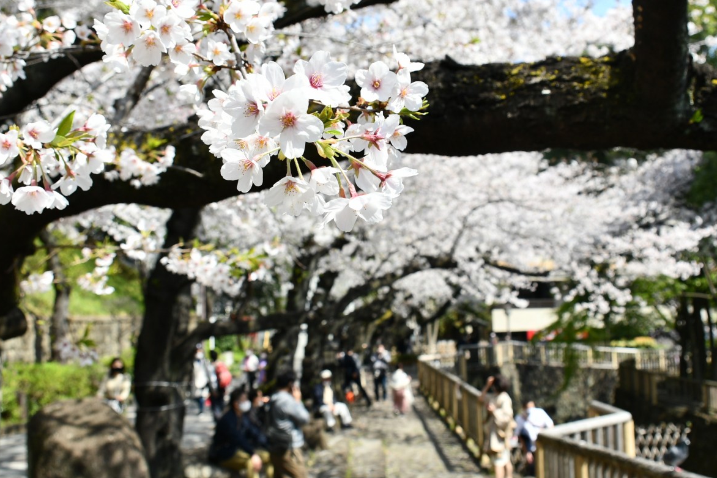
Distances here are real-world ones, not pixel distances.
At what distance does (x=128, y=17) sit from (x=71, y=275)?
59.9ft

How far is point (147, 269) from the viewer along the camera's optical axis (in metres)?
10.7

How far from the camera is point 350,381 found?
24.4 metres

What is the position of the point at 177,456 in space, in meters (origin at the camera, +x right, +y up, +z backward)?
(-2.12, -2.56, -9.72)

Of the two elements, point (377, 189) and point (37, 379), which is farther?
point (37, 379)

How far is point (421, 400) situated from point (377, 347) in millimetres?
9554

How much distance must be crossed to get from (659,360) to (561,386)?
384cm

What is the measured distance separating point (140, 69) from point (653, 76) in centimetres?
354

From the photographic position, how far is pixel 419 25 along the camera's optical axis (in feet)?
26.6

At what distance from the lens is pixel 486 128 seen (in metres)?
2.99

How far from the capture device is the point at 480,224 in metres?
13.6

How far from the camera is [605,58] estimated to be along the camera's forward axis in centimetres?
297

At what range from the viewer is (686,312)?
69.4 ft

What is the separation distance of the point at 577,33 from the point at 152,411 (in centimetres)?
751

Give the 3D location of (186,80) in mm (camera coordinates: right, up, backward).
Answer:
(-589, 544, -2792)

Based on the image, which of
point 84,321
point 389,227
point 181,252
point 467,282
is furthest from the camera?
point 84,321

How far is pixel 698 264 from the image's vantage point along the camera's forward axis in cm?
1858

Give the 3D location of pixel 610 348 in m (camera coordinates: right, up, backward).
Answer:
(7.85, -3.39, -24.77)

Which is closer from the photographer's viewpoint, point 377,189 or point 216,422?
point 377,189

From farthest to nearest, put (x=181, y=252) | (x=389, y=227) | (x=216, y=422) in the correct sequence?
1. (x=389, y=227)
2. (x=216, y=422)
3. (x=181, y=252)

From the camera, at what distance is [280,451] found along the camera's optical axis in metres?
8.44

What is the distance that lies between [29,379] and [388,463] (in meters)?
9.31

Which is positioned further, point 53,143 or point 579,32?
point 579,32
